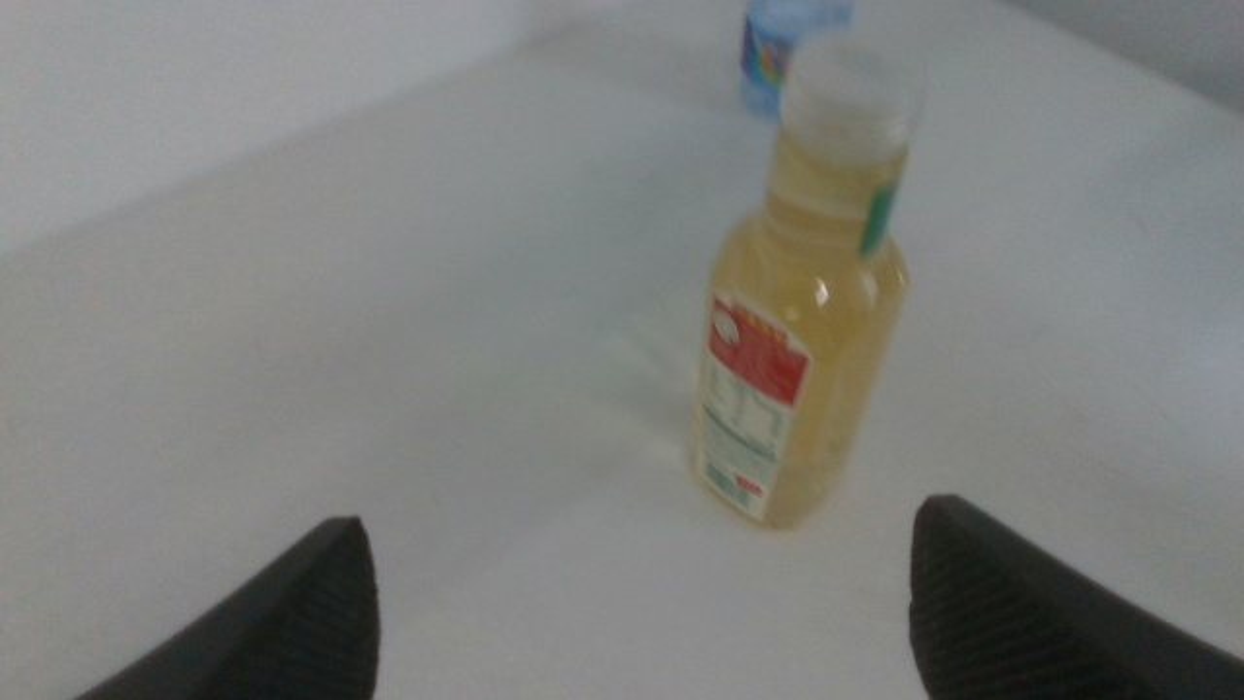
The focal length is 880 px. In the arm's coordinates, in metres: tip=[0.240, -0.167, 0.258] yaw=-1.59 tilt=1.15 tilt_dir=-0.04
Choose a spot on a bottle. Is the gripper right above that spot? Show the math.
Bottle: at (809, 273)
Going straight down, the gripper lands: below the image
Gap right in the image ~ 0.059 m
Gap up in the image ~ 0.155 m
Image right, in the arm's axes = (cos(yaw), sin(yaw)) = (cos(-1.59), sin(-1.59)) = (-0.019, -1.000)
Image up, in the arm's axes = (-sin(yaw), cos(yaw)) = (1.000, -0.019)
Move = gap right * image right + gap up * image up = 0.059 * (-0.019, -1.000) + 0.155 * (1.000, -0.019) = (0.154, -0.062) m
Target = tip + move = (0.240, -0.167) + (0.154, -0.062) = (0.394, -0.229) m
Distance to move = sqrt(0.154**2 + (-0.062)**2) = 0.166 m
Lined up (within 0.02 m)? 0.166 >= 0.02, so no
